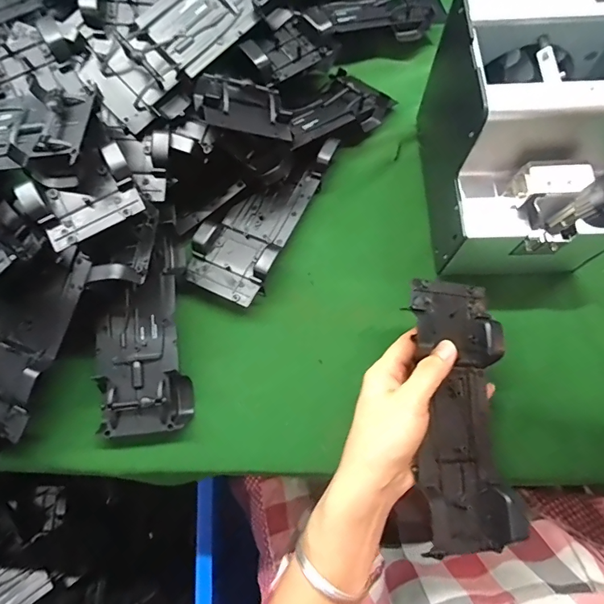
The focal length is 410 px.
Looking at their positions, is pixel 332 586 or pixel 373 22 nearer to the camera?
pixel 332 586

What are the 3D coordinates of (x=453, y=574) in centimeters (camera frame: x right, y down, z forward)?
(13.7, 24.7, 37.3)

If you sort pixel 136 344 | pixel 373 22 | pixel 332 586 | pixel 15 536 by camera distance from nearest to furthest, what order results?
pixel 332 586 < pixel 136 344 < pixel 373 22 < pixel 15 536

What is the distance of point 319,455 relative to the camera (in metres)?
0.338

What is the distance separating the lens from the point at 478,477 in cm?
30.3

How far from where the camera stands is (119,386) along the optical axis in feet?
1.114

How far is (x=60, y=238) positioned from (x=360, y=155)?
28.8 centimetres

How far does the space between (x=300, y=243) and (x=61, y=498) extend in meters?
0.534

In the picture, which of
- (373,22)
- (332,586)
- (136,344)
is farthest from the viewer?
(373,22)

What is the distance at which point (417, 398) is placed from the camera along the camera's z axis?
0.284 m

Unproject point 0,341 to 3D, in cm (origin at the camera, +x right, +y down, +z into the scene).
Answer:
(-24.3, 3.2, 33.1)

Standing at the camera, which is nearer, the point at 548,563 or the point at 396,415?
the point at 396,415

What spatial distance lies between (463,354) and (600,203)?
0.452 feet

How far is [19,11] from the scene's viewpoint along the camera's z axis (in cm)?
40.8

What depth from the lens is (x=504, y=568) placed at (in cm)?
36.1

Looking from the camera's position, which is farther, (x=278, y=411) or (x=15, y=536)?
(x=15, y=536)

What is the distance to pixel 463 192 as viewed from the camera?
325mm

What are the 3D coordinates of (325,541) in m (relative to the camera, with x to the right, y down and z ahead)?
(0.016, 0.162, 0.279)

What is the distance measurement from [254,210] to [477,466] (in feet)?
0.959

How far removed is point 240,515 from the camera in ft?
1.808

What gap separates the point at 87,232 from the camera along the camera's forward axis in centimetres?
30.7

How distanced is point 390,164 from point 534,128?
0.148 m

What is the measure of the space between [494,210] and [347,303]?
143 mm
